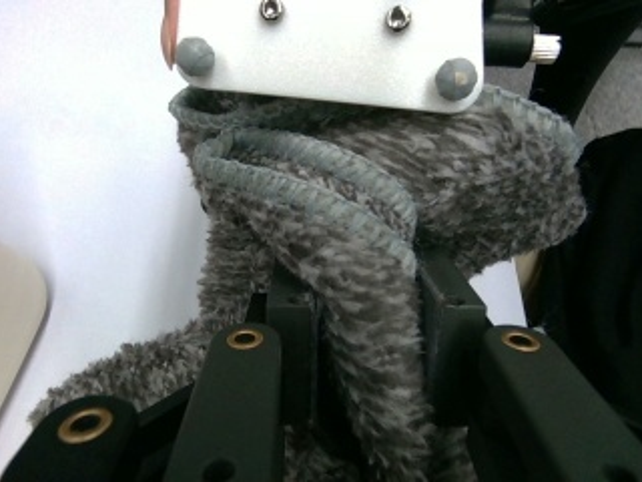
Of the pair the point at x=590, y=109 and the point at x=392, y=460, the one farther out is the point at x=590, y=109.
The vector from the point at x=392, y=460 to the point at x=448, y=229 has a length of 4.9 cm.
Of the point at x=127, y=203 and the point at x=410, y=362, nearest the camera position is the point at x=410, y=362.
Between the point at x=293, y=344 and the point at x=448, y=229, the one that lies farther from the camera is the point at x=448, y=229.
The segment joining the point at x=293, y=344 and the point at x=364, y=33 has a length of 5.6 cm.
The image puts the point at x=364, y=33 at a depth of 7.6 cm.
